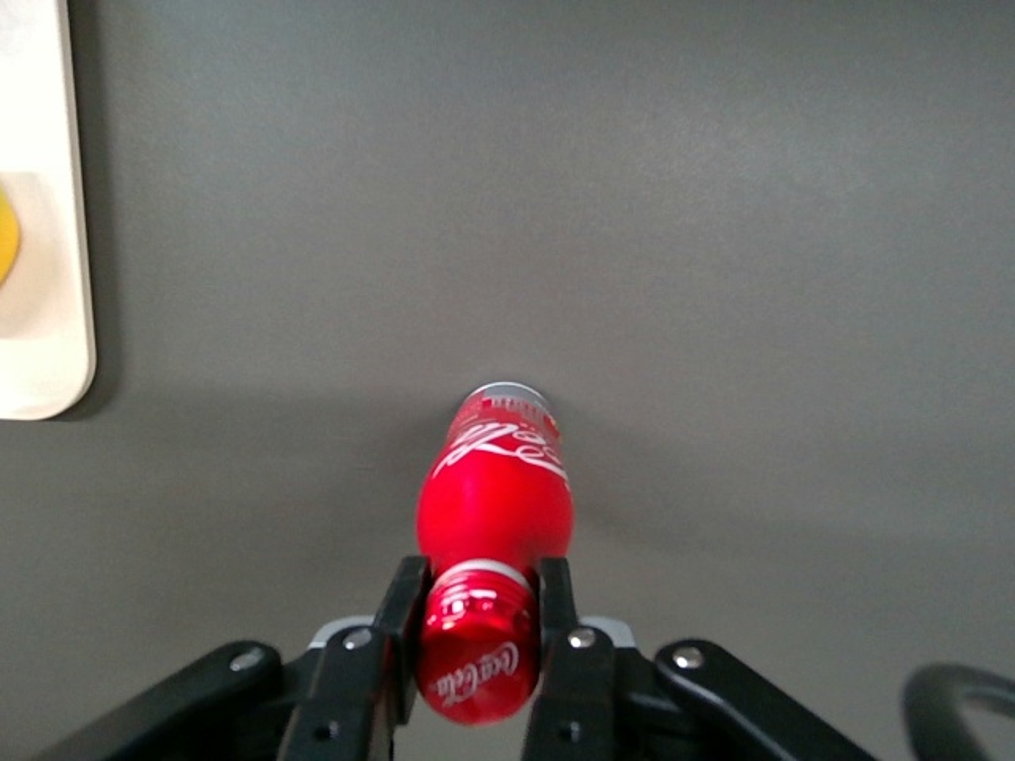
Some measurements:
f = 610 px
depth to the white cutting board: 29.9 cm
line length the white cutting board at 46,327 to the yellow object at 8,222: 5.0 cm
